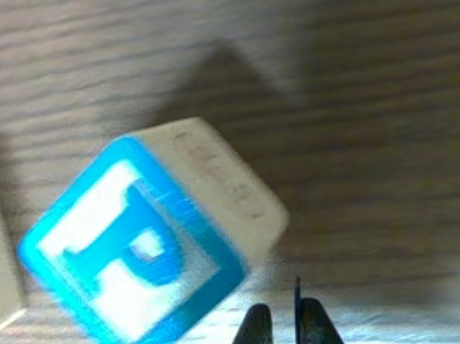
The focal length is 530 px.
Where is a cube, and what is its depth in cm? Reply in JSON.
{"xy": [141, 248], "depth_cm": 8.1}
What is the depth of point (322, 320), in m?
0.085
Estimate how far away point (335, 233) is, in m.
0.106
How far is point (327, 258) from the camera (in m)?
0.107
